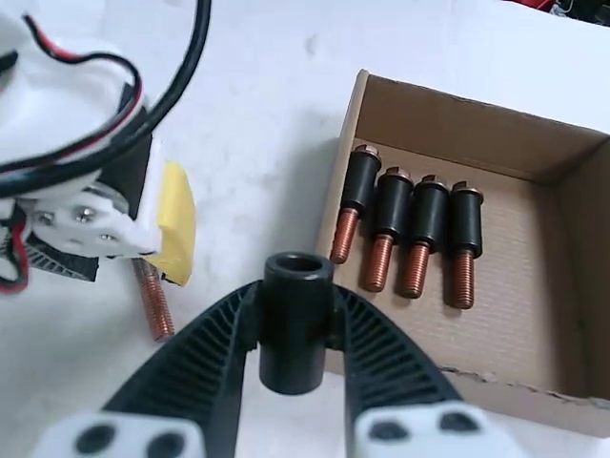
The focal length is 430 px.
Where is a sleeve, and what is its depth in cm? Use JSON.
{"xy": [296, 329], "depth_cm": 12.0}
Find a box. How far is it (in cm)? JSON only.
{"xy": [457, 125], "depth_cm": 24.9}
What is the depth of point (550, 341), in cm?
22.1
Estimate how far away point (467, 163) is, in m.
0.271
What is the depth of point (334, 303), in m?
0.124
